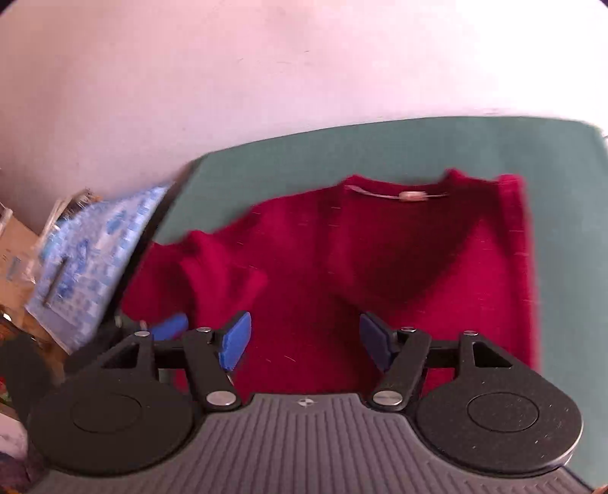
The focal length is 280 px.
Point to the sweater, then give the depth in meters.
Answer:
[380,266], 0.269 meters

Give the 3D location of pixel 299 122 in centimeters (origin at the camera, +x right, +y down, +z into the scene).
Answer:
(-1.7, -23.6, 47.3)

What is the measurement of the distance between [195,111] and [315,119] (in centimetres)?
24.0

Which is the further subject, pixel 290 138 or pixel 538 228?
pixel 290 138

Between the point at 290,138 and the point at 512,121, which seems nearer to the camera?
the point at 512,121

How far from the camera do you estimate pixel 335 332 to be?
0.800 feet

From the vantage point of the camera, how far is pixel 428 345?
8.2cm

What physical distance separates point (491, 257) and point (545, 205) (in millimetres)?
134

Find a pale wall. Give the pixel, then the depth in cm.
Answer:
(266, 76), 40.4 cm

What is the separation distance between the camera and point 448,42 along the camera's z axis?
0.949ft

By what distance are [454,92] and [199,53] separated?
16.91 inches

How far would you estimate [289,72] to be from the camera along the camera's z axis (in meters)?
0.39

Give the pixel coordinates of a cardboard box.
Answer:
[15, 243]

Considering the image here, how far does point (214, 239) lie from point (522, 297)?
14.22 inches

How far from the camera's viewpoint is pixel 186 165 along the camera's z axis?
0.61 m

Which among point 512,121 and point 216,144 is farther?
point 216,144

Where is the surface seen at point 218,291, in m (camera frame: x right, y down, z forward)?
(-0.103, 0.043, 0.310)

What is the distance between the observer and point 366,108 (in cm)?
42.5

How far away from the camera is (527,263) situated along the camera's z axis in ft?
0.65

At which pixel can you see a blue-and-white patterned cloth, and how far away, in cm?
[95,247], 54.9 cm

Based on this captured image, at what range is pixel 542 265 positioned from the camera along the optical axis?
0.686 ft
